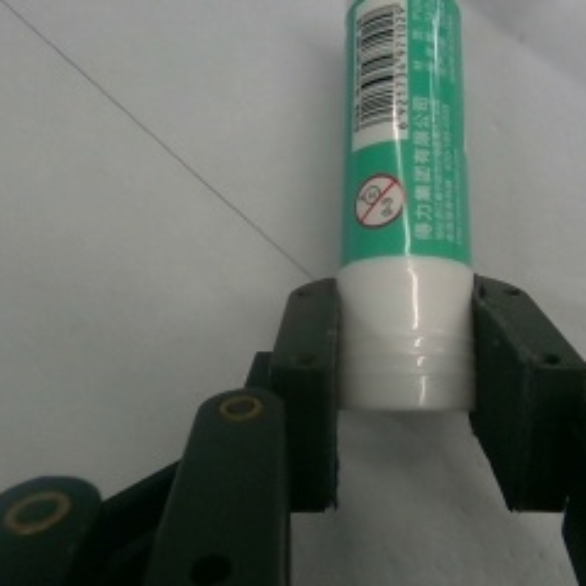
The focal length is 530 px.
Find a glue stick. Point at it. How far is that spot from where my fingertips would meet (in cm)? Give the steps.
Where the fingertips would meet: pixel (397, 323), depth ≈ 11.2 cm
Glue stick: pixel (404, 274), depth ≈ 8.8 cm
Forward = object depth - fingertip depth = 8.8 - 11.2 = -2.4 cm
Right of the fingertips ≈ -0.1 cm
Down from the fingertips ≈ -0.9 cm
Distance = sqrt(forward^2 + right^2 + down^2) = sqrt((-2.4)^2 + (-0.1)^2 + (-0.9)^2) = 2.6 cm
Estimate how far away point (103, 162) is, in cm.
13.6
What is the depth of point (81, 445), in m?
0.12
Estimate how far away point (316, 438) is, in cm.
7.3
